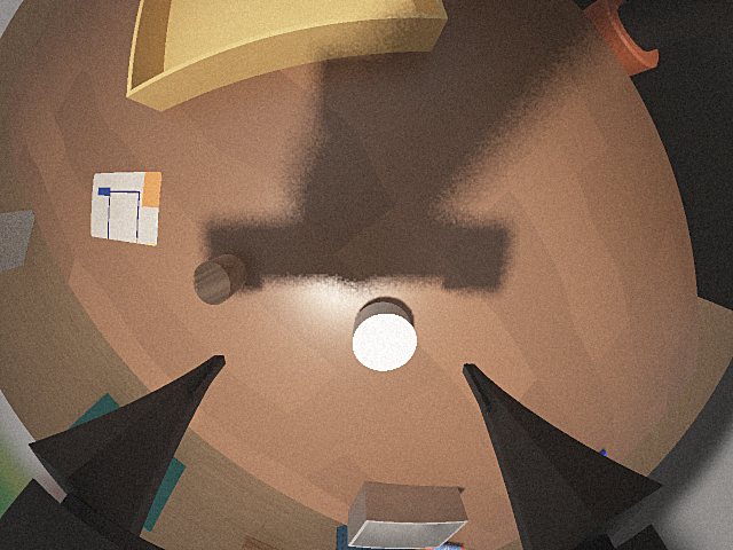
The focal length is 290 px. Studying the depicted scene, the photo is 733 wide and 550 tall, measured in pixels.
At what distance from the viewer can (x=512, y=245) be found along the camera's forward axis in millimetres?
179

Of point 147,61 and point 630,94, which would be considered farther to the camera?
point 630,94

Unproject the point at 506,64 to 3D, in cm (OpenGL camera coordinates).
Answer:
(10.1, 15.1, -14.8)

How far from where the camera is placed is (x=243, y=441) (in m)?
0.212

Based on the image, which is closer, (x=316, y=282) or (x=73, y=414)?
(x=316, y=282)

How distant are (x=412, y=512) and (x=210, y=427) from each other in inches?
7.96

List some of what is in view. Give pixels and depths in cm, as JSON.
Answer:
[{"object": "marker", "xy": [448, 547], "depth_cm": 26.3}, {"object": "cylinder", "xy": [383, 336], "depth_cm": 16.7}, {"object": "card", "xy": [126, 206], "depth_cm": 16.1}, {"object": "tray", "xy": [404, 510], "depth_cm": 19.9}]

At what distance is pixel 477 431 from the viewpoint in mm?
217

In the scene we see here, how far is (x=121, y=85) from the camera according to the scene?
0.136 meters

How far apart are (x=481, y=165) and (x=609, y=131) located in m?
0.143

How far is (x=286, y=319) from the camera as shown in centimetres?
18.5

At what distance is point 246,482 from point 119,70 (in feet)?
5.774

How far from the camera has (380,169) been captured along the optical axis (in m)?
0.166

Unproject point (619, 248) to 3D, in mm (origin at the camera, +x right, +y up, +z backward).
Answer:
(224, 24, -182)

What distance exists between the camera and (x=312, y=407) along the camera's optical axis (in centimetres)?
20.3

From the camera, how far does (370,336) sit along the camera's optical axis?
0.548 feet

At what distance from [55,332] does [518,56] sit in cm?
222.6

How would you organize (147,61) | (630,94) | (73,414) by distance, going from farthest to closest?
(73,414), (630,94), (147,61)
